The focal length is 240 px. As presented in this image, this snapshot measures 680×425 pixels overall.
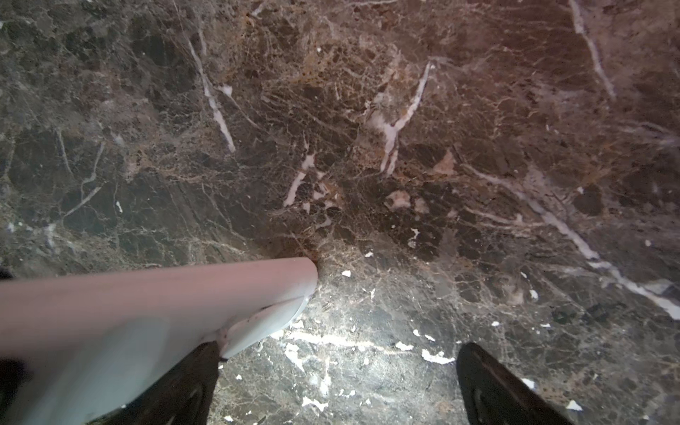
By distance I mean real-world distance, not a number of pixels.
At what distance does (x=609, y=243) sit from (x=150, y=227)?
316mm

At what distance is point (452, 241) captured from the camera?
0.156 m

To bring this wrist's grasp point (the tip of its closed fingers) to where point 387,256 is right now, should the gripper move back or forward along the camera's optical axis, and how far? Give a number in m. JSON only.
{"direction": "forward", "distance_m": 0.069}

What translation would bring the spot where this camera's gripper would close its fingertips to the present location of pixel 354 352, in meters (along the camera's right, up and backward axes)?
(0.013, -0.037, -0.075)

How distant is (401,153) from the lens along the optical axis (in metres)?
0.158

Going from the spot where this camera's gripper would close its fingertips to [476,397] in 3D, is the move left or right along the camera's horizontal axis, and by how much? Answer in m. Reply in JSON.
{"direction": "right", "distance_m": 0.049}

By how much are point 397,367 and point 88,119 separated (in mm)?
300

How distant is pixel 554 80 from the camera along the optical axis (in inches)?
5.63

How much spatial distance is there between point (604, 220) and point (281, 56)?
227 millimetres

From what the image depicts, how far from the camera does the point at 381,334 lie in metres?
0.166

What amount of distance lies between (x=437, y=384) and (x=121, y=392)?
0.170 metres

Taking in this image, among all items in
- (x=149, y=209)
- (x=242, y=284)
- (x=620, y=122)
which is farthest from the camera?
(x=149, y=209)

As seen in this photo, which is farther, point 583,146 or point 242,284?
point 583,146

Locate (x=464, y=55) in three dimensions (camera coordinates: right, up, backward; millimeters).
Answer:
(80, 97, -150)

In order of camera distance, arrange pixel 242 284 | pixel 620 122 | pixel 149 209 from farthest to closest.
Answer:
pixel 149 209 → pixel 620 122 → pixel 242 284

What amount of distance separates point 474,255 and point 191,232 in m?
0.204

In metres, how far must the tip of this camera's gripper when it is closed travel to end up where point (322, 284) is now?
0.077

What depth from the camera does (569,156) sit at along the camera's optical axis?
0.144m

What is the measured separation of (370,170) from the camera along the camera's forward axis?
0.531 feet

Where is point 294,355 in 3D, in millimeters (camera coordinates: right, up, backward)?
(-32, -94, -177)

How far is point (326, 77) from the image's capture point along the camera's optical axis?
16.3 centimetres

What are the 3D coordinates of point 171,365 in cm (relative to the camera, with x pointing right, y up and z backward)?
(-5.8, -4.8, -8.4)

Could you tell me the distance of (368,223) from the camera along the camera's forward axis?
0.538 feet

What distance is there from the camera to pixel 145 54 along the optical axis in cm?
18.3

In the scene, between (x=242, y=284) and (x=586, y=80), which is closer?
(x=242, y=284)

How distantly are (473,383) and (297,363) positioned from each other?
5.13 inches
